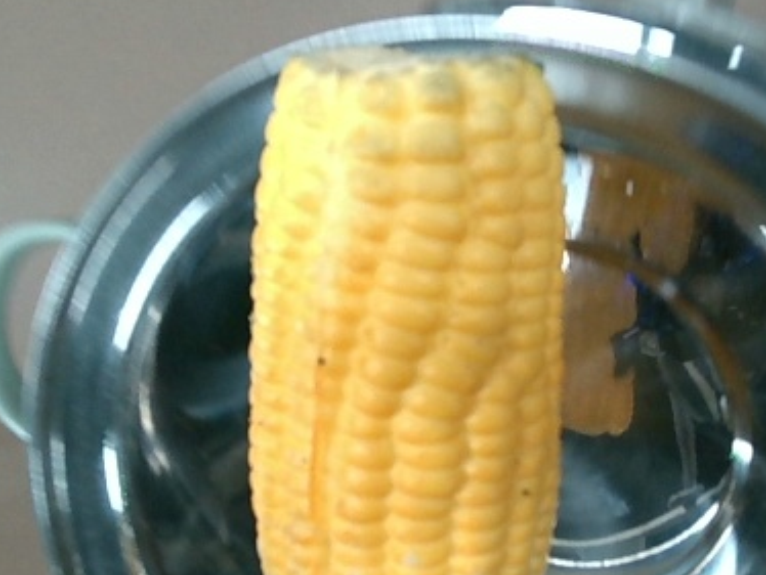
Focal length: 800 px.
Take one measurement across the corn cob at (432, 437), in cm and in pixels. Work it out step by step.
Actual size ≈ 4.5 cm
Edge pixels: (249, 434), (560, 440)
Apparent size = √((560 - 249)² + (440 - 434)²) = 311 px
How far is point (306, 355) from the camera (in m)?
0.104
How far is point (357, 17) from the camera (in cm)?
28.7
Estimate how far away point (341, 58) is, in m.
0.100
